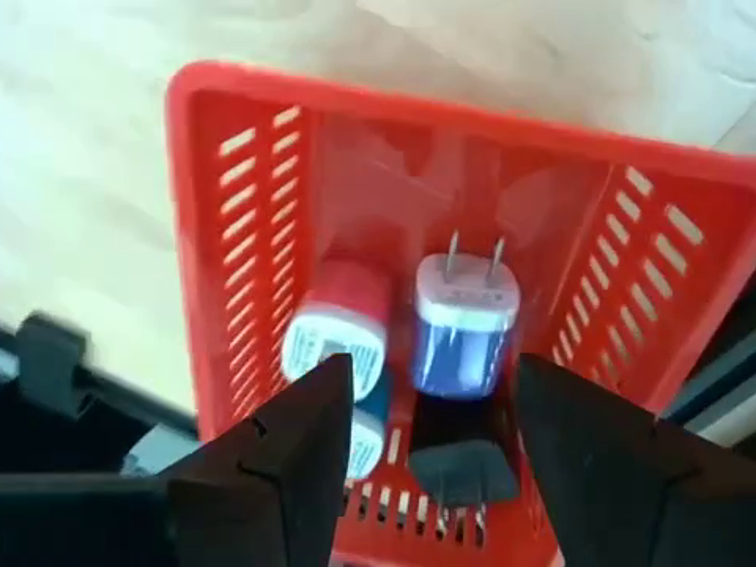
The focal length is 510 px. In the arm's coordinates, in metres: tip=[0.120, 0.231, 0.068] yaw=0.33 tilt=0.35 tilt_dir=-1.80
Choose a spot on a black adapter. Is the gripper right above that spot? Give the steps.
Black adapter: at (460, 463)
Spot straight below the gripper: (456, 227)
Gap right in the picture ~ 0.010 m
Gap up in the picture ~ -0.060 m
Picture right, in the arm's axes = (cos(yaw), sin(yaw)) = (cos(0.33), sin(0.33)) = (0.946, 0.324)
Picture up, in the arm's axes = (-sin(yaw), cos(yaw)) = (-0.324, 0.946)
Move = gap right * picture right + gap up * picture up = 0.010 * (0.946, 0.324) + (-0.060) * (-0.324, 0.946) = (0.029, -0.054) m
Goal = tip + move = (0.120, 0.231) + (0.029, -0.054) = (0.149, 0.177) m
Distance to move = sqrt(0.029**2 + (-0.054)**2) = 0.061 m
Lined up (within 0.02 m)? 0.061 >= 0.02, so no
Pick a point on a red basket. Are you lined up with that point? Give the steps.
Red basket: at (326, 167)
Spot straight below the gripper: (456, 227)
Gap right in the picture ~ -0.040 m
Gap up in the picture ~ 0.016 m
Picture right, in the arm's axes = (cos(yaw), sin(yaw)) = (cos(0.33), sin(0.33)) = (0.946, 0.324)
Picture up, in the arm's axes = (-sin(yaw), cos(yaw)) = (-0.324, 0.946)
Move = gap right * picture right + gap up * picture up = -0.040 * (0.946, 0.324) + 0.016 * (-0.324, 0.946) = (-0.043, 0.002) m
Goal = tip + move = (0.120, 0.231) + (-0.043, 0.002) = (0.077, 0.233) m
Distance to move = sqrt((-0.043)**2 + 0.002**2) = 0.043 m
Lined up (within 0.02 m)? 0.043 >= 0.02, so no
